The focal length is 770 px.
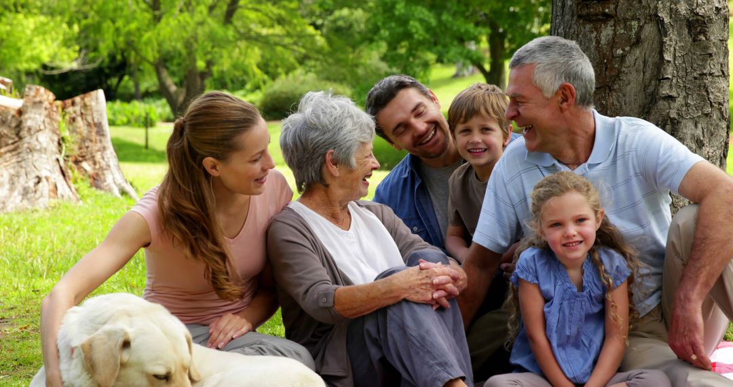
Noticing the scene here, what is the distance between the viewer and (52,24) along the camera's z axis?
24719 mm

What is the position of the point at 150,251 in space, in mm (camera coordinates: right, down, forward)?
(-1016, 273, 3629)

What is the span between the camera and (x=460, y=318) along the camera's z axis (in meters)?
3.62

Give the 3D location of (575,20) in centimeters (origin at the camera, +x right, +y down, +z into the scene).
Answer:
(133, -110, 492)

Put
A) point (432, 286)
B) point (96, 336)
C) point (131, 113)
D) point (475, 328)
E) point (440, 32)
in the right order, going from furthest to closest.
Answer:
point (131, 113), point (440, 32), point (475, 328), point (432, 286), point (96, 336)

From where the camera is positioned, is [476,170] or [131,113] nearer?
[476,170]

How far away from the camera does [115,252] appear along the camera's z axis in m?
3.39

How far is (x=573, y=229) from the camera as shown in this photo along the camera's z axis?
3.53 m

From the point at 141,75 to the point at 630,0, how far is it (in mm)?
27959

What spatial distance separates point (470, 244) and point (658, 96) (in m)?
1.50

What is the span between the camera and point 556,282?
3.63 meters

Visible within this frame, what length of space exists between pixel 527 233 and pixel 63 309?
227cm

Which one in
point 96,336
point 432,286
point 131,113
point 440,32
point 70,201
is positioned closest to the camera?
point 96,336

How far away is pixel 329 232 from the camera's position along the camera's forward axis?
12.5 ft

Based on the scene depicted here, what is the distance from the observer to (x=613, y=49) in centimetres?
484

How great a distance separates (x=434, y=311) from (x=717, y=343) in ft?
5.05

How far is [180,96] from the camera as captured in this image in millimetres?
27516

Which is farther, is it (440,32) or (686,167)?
(440,32)

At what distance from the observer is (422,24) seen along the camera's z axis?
21.0 meters

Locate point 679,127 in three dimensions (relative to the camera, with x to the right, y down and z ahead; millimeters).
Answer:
(1936, -409, 4773)

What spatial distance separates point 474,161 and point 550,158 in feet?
1.69

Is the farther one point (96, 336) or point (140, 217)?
point (140, 217)

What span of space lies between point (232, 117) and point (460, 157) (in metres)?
1.85
